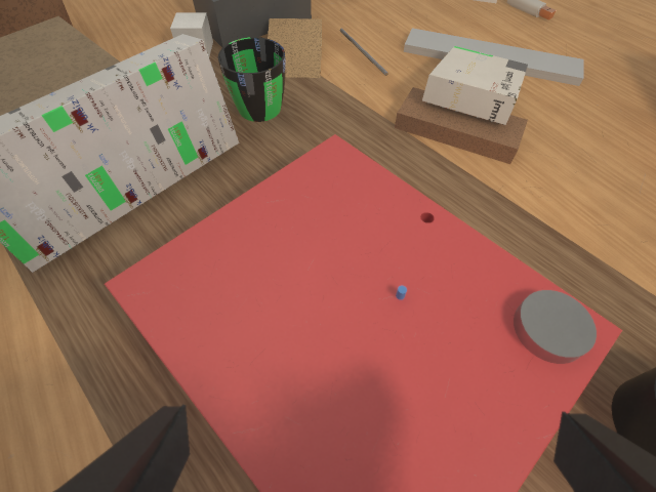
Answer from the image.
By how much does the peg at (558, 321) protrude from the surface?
around 0.008 meters
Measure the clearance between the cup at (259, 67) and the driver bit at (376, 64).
around 0.093 meters
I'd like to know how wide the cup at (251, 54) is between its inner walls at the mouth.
around 0.044 meters
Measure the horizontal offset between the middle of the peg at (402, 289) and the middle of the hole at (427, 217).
around 0.050 meters
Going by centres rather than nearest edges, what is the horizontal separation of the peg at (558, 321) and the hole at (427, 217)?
around 0.076 meters
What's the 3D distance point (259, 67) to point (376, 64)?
around 0.105 meters
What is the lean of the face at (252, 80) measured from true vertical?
around 3 deg
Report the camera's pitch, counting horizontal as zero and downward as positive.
around 55 deg
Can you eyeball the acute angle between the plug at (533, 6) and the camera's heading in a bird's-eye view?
around 40 deg
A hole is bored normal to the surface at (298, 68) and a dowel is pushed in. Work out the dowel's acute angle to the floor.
around 76 deg
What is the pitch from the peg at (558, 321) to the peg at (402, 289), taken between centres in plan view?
around 0.065 meters
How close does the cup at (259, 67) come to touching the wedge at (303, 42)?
around 0.025 meters
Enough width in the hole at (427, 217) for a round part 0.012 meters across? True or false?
false
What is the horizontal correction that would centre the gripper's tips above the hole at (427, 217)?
around 0.121 meters
